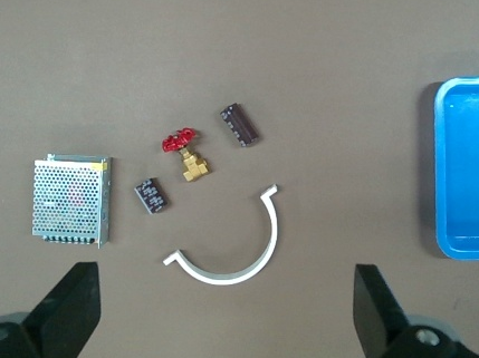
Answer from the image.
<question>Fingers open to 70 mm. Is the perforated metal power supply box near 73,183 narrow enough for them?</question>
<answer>no</answer>
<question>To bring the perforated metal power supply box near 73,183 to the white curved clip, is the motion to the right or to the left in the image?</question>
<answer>right</answer>
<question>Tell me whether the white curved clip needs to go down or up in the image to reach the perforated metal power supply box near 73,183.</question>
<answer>up</answer>
